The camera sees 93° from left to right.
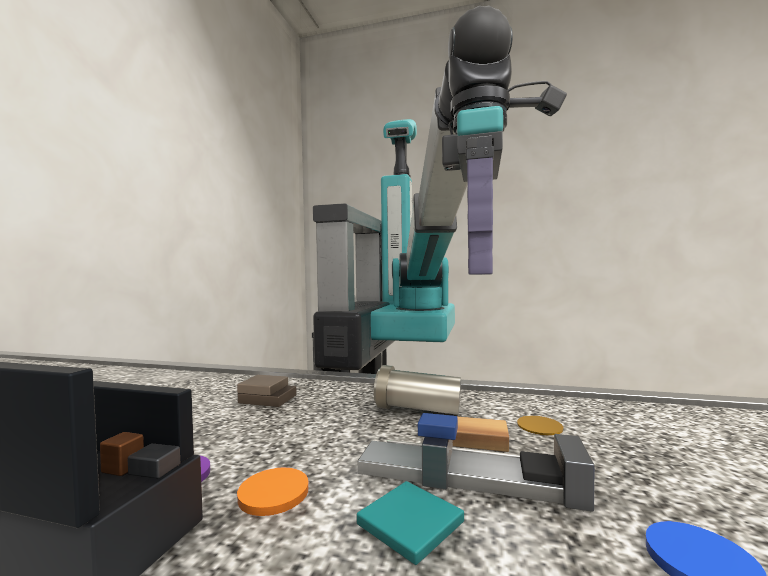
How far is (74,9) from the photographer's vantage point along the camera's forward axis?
1632mm

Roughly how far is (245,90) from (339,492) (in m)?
3.156

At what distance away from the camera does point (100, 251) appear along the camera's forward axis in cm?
174.2

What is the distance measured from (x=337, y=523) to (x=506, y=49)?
0.530 metres

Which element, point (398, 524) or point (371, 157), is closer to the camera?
point (398, 524)

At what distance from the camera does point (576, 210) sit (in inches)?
121.09

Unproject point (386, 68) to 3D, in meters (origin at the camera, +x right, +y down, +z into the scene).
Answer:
(0.023, -2.056, 3.434)

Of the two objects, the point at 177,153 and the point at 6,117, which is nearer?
the point at 6,117

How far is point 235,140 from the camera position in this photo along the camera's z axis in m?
2.696

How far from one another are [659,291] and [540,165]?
55.11 inches

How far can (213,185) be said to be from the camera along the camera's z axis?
247.5 centimetres

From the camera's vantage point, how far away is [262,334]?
302.2 centimetres

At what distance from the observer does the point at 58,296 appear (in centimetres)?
156.9

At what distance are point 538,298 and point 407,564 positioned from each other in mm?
3198

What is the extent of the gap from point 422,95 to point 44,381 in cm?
366.4

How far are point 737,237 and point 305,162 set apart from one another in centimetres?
370.6

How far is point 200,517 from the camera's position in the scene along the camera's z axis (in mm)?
326

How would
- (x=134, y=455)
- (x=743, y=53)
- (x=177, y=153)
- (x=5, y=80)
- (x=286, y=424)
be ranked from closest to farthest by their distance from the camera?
1. (x=134, y=455)
2. (x=286, y=424)
3. (x=5, y=80)
4. (x=177, y=153)
5. (x=743, y=53)

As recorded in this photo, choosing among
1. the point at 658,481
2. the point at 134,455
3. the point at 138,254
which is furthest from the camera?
the point at 138,254

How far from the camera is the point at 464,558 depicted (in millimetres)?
281

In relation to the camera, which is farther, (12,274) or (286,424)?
(12,274)

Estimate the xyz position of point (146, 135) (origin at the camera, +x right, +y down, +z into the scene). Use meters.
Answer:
(-1.283, -0.824, 1.981)

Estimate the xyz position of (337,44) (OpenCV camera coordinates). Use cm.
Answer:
(-45.0, -235.5, 354.6)
